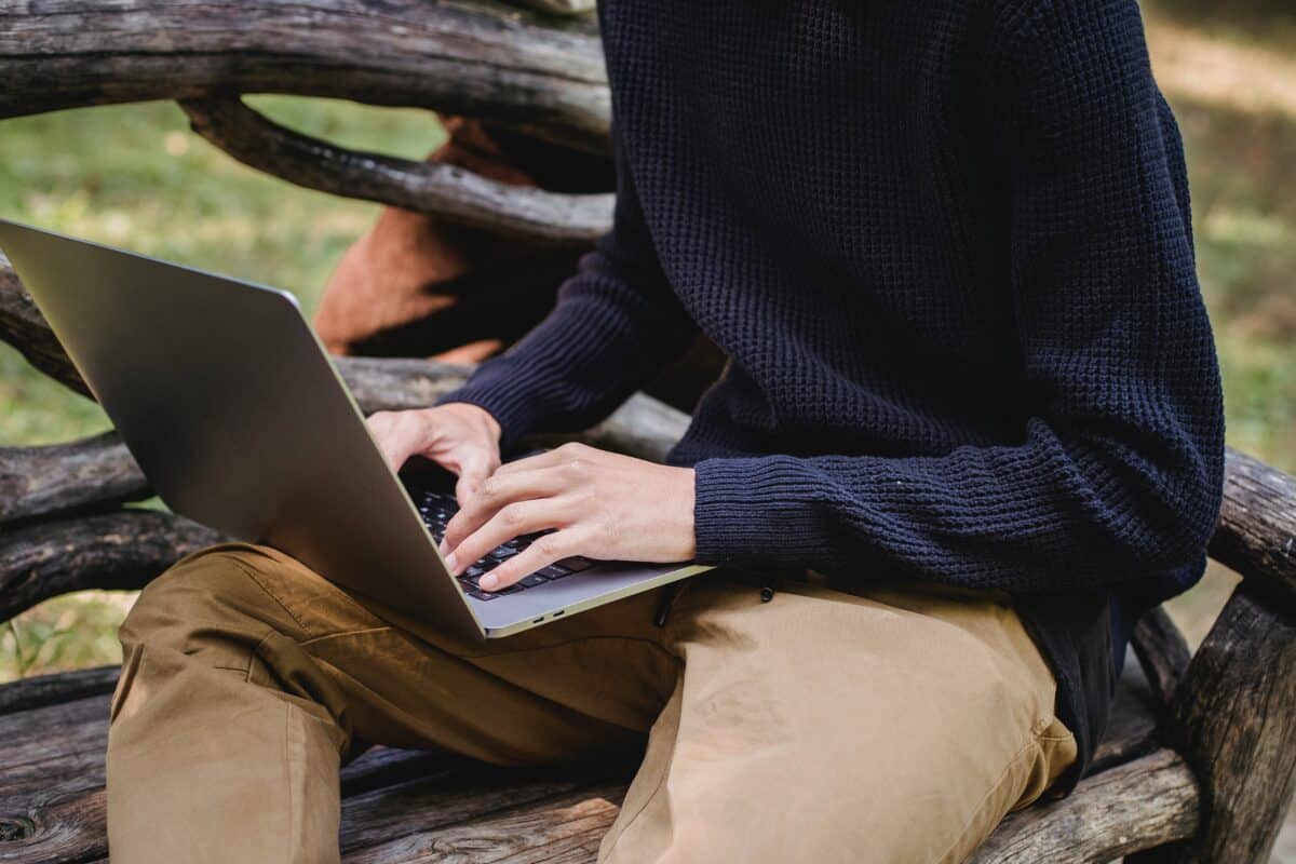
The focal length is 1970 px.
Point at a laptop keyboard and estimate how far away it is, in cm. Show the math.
Location: (497, 556)
Opposite edges: (414, 501), (556, 580)
Size in the image = sqrt((556 - 414)^2 + (580 - 501)^2) = 162 px
Real size ≈ 13.0 cm
Depth = focal length * real size / size in the image = 1970 * 13.0 / 162 = 158.1 cm
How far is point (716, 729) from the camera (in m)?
1.47
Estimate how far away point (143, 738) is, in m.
1.44
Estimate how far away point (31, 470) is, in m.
1.94
